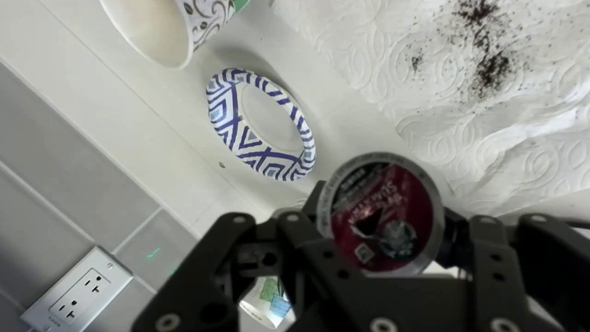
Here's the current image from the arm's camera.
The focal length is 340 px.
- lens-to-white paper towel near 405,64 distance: 27.2 cm
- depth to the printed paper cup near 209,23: 23.7 cm
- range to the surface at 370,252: 13.3 cm
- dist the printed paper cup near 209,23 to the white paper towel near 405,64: 15.4 cm
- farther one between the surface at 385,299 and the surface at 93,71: the surface at 93,71
